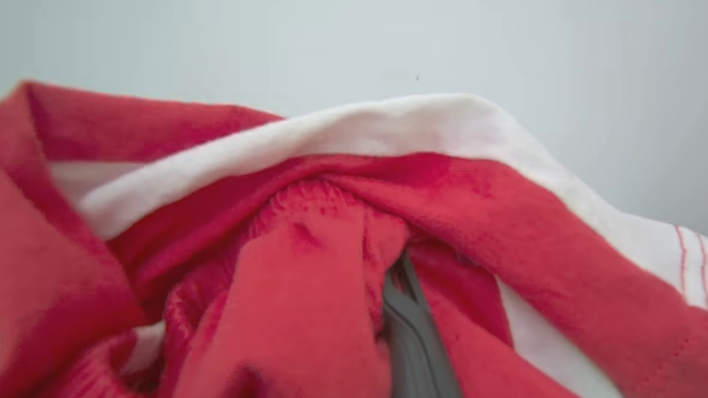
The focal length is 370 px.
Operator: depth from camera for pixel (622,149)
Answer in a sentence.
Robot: Relative to the camera, pixel (622,149) sits at a depth of 591 mm.
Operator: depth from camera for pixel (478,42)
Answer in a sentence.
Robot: Relative to the camera, pixel (478,42) sits at a depth of 580 mm.
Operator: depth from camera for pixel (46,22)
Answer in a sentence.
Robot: Relative to the camera, pixel (46,22) sits at a depth of 672 mm.
